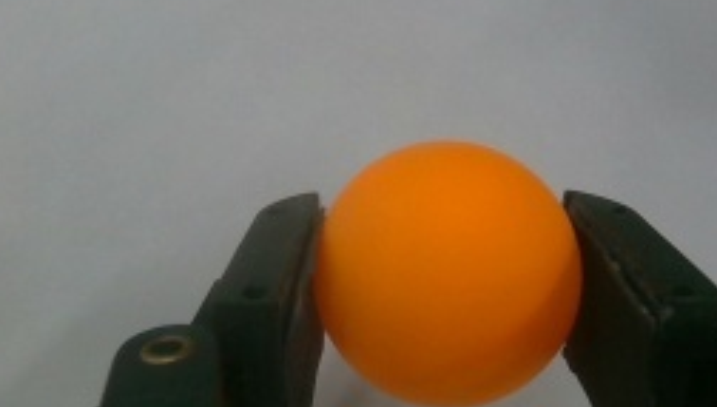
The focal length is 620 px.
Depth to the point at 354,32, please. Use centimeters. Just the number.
20
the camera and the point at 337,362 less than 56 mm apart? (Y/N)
N
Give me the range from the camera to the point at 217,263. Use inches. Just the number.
6
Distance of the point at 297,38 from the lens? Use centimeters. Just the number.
20
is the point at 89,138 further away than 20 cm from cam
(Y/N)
N
